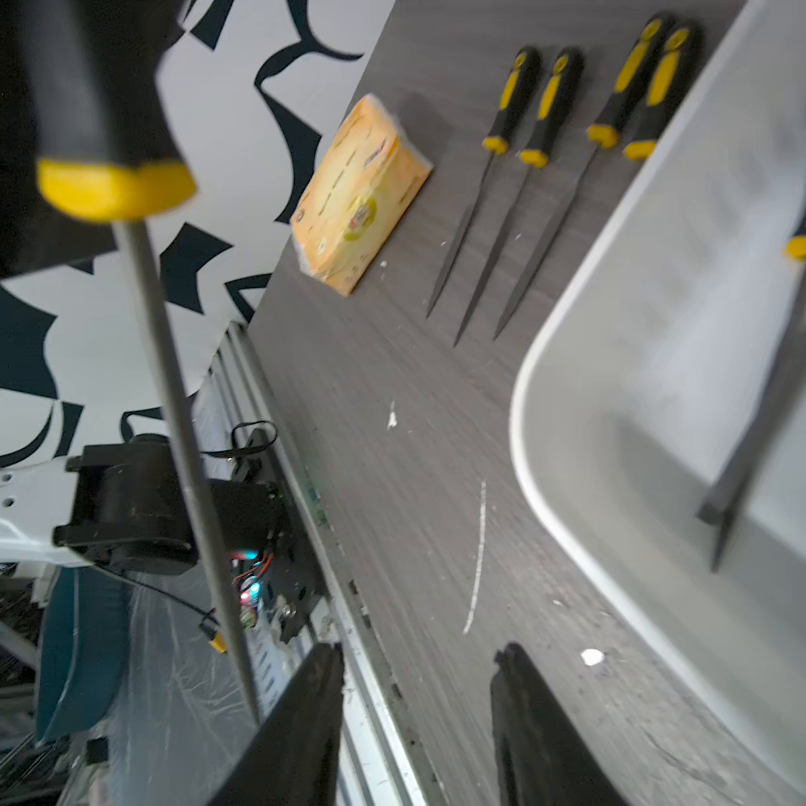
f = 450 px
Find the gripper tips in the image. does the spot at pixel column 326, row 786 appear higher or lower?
In the image, the spot at pixel column 326, row 786 appears lower than the gripper tips.
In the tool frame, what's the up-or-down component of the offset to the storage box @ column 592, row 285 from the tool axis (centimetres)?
From the hand camera's perspective, the storage box @ column 592, row 285 is offset from the gripper centerline by 5.1 cm up.
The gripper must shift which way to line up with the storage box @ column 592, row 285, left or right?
To bring the tool in line with the storage box @ column 592, row 285, nudge it right.
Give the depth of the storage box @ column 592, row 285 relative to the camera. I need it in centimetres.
The storage box @ column 592, row 285 lies at roughly 16.6 cm from the camera.
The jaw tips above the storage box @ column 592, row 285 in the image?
No.
